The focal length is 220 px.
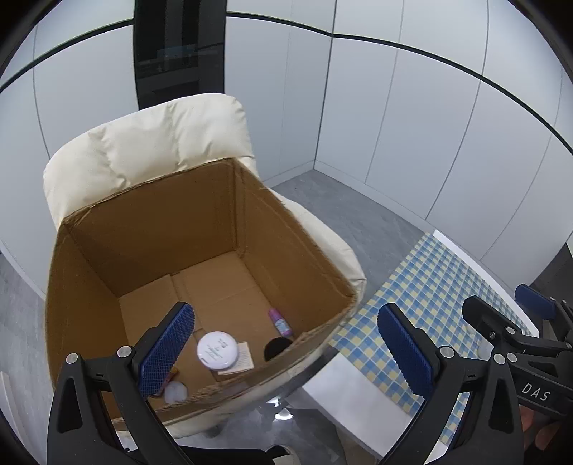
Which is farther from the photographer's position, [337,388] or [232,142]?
[232,142]

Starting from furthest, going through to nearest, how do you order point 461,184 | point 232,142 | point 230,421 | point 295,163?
point 295,163
point 461,184
point 230,421
point 232,142

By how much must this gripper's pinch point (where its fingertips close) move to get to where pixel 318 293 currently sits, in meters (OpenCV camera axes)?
(0.039, 0.024, 0.114)

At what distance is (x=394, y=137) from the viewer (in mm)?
1059

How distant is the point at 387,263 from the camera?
1.036 meters

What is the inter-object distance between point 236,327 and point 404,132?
1.253 m

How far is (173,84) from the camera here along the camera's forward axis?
58.1cm

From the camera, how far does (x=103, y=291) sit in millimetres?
284

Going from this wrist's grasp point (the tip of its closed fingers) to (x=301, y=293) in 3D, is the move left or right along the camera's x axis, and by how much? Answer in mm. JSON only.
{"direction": "right", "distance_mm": 22}

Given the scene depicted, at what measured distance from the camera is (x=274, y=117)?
1059 mm

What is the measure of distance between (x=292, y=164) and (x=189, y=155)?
1.067 m

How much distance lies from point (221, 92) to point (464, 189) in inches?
51.73

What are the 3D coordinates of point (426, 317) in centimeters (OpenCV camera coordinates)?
(27.3, 14.6, 34.1)

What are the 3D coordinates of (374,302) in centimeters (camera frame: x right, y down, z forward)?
(16.3, 11.1, 36.6)

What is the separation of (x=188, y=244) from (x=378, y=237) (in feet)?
3.435

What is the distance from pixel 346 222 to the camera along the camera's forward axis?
1.226m

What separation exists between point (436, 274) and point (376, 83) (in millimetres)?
1120

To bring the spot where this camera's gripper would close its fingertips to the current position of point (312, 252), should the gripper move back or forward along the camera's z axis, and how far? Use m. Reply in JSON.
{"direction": "forward", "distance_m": 0.097}

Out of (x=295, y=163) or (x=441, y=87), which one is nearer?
(x=441, y=87)

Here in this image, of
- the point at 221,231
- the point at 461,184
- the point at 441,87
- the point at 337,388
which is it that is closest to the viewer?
the point at 337,388

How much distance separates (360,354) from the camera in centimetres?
29.6

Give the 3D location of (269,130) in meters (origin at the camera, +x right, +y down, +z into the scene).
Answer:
(-0.085, -0.612, 1.094)

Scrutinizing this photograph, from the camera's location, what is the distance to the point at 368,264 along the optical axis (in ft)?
3.361

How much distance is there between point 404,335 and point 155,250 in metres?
0.385

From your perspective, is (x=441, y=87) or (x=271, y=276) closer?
(x=271, y=276)

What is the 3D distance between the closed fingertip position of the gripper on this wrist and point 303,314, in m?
0.186

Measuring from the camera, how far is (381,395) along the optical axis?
24.8 centimetres
